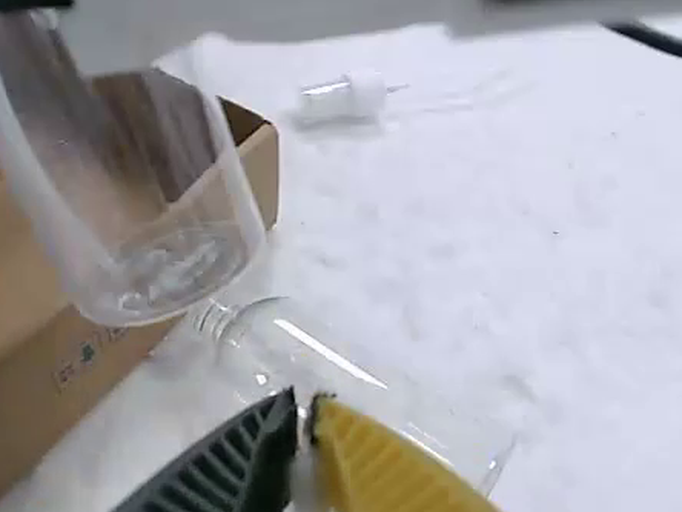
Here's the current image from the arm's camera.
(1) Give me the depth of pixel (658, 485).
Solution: Around 0.237m
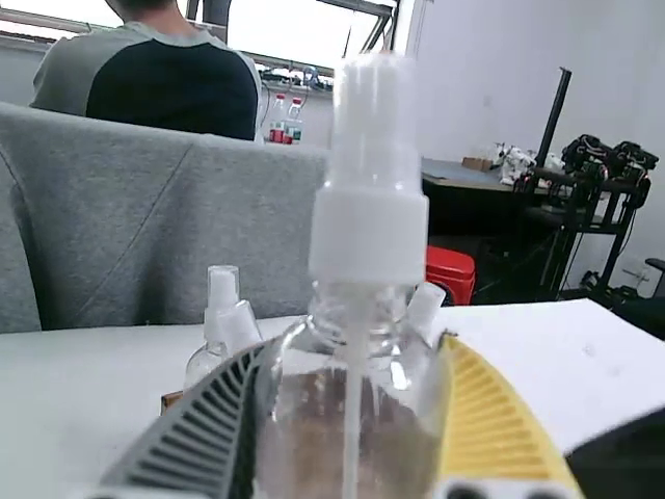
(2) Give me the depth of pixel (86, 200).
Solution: Around 0.453m
